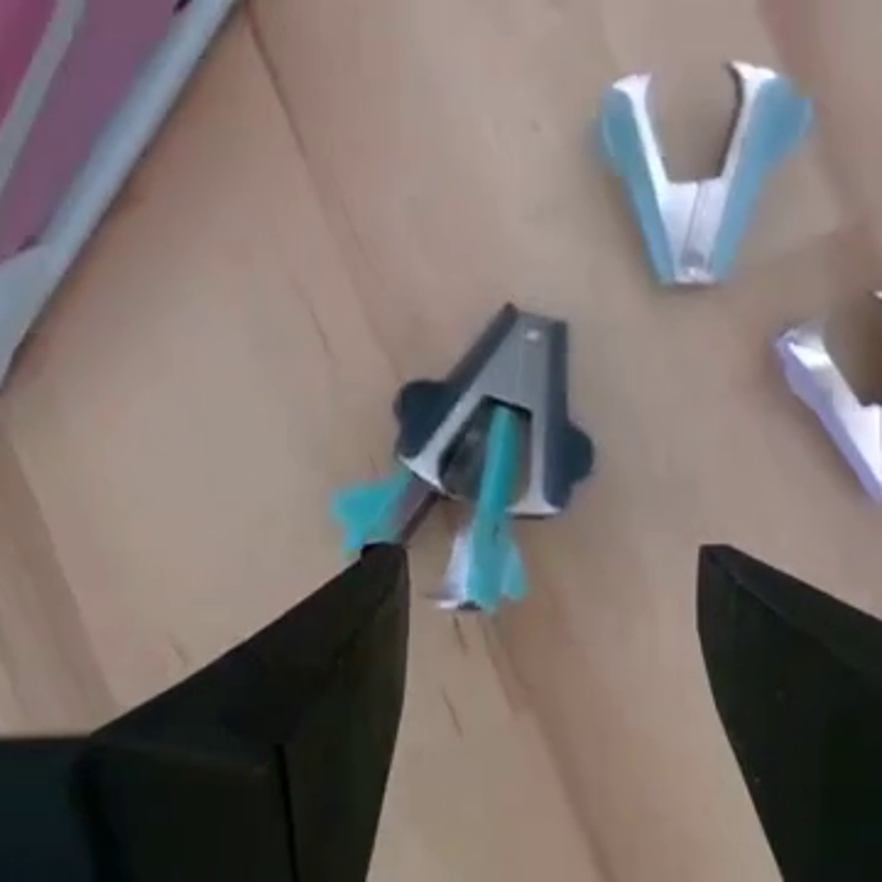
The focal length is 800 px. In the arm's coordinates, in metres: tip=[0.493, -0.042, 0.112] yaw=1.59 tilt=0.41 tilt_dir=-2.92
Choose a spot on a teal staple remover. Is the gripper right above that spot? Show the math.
Teal staple remover: at (493, 452)
Going straight down, the gripper lands at: (560, 536)
Error right in the picture ≈ -0.017 m
Error up in the picture ≈ 0.023 m
Picture right, in the arm's axes = (cos(yaw), sin(yaw)) = (cos(1.59), sin(1.59)) = (-0.019, 1.000)
Picture up, in the arm's axes = (-sin(yaw), cos(yaw)) = (-1.000, -0.019)
Move = error right × picture right + error up × picture up = -0.017 × (-0.019, 1.000) + 0.023 × (-1.000, -0.019) = (-0.023, -0.017) m
Target = tip + move = (0.493, -0.042) + (-0.023, -0.017) = (0.470, -0.059) m
Length of the move = √((-0.023)² + (-0.017)²) = 0.029 m
Lined up (within 0.02 m)? 0.029 ≥ 0.02, so no
